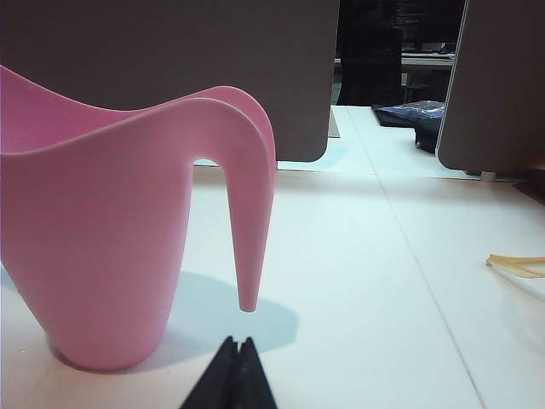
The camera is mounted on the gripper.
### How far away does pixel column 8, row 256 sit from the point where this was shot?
Looks like 24.3 cm.

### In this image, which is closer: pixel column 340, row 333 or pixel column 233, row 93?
Looks like pixel column 233, row 93.

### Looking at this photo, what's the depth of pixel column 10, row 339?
It's about 33.1 cm away.

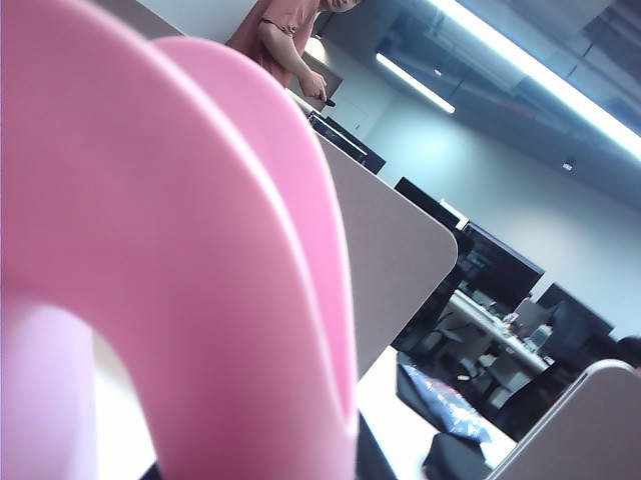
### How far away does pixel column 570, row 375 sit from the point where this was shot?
Looks like 241.0 cm.

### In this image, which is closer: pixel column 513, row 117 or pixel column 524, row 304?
Looks like pixel column 524, row 304.

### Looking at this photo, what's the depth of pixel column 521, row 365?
It's about 342.0 cm away.

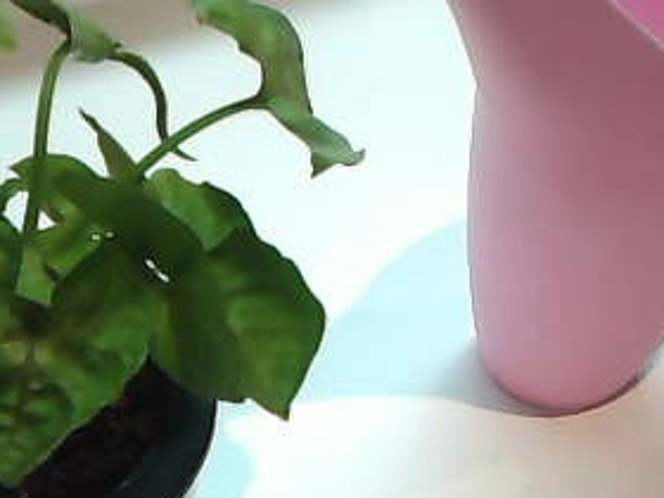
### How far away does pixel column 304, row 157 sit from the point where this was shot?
Looks like 64.6 cm.

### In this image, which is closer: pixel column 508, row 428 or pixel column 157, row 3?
Looks like pixel column 508, row 428.

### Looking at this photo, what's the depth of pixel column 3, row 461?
It's about 22.4 cm away.

